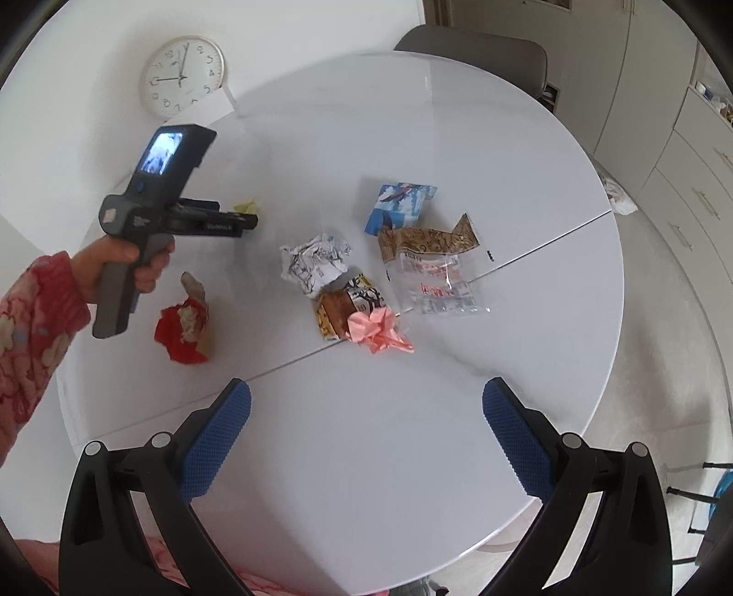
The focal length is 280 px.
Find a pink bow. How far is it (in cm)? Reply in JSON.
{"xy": [378, 330], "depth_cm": 23.4}
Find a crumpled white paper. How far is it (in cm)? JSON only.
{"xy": [316, 264], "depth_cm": 23.8}
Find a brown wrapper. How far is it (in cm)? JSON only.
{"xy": [344, 307], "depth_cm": 24.9}
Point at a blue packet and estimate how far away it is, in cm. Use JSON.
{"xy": [399, 206], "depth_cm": 26.9}
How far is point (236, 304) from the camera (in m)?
0.30
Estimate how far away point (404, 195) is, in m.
0.27
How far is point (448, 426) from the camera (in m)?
0.21
